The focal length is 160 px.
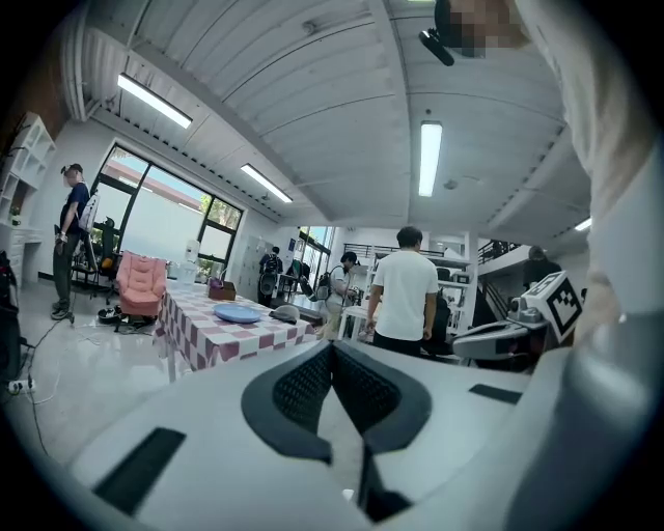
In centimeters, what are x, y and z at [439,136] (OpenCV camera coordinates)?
(99.7, -118.0, 102.0)

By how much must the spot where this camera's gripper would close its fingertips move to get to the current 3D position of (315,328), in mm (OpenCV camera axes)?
(-356, 1440, 3377)

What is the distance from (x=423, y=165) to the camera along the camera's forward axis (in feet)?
4.726

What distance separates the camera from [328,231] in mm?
6379

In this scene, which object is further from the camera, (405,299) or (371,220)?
(371,220)

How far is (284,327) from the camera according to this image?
0.757 meters

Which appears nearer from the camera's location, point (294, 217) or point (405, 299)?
point (405, 299)

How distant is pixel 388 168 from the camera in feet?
6.898

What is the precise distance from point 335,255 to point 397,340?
5.725 m

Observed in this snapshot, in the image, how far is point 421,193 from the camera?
1938 millimetres

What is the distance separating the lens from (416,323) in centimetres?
106.9

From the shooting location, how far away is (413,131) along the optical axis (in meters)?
1.339

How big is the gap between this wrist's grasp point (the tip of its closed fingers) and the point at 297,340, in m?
0.816

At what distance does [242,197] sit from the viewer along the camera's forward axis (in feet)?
11.887

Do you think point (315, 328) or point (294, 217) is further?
point (294, 217)

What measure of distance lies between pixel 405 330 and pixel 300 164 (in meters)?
2.785

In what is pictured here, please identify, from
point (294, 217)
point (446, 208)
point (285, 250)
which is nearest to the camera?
point (446, 208)

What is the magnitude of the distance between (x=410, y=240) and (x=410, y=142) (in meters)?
1.183

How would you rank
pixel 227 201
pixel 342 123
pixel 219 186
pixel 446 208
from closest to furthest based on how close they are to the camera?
pixel 342 123 < pixel 446 208 < pixel 219 186 < pixel 227 201

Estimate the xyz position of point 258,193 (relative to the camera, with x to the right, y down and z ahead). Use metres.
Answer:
(-1.843, -1.825, 3.603)

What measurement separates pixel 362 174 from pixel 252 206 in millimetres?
3156

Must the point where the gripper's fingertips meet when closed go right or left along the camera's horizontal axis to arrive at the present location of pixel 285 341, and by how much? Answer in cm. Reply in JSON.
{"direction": "left", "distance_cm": 23.1}

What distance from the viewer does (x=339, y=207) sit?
3.721 m

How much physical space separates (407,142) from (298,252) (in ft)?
16.847

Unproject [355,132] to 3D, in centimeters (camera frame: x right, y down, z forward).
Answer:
(30.5, -165.1, 159.4)

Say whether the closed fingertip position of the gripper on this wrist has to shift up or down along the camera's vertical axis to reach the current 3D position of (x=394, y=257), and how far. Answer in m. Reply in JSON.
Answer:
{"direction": "up", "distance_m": 0.107}

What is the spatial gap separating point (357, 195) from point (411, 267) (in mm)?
2421
